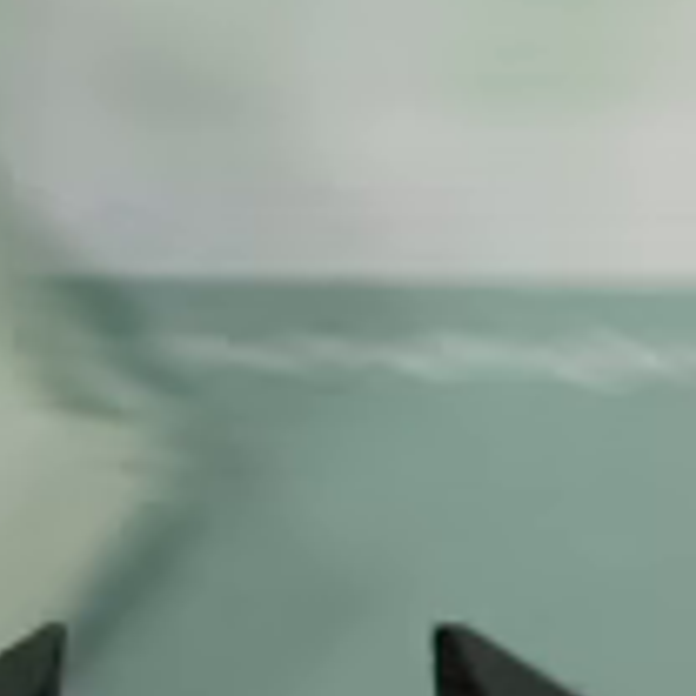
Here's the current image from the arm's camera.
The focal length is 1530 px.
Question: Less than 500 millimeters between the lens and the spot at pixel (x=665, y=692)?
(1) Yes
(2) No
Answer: (1) Yes

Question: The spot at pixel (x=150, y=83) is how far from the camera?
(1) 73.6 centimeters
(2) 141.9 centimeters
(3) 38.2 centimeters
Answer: (3) 38.2 centimeters

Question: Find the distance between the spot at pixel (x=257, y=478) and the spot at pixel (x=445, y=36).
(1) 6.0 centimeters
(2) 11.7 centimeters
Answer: (2) 11.7 centimeters

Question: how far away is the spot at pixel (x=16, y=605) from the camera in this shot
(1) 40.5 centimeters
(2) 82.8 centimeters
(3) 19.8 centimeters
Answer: (1) 40.5 centimeters

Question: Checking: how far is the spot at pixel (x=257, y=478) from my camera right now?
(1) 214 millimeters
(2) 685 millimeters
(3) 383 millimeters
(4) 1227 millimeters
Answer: (3) 383 millimeters

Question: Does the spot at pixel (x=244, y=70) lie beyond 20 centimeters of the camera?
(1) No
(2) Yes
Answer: (2) Yes

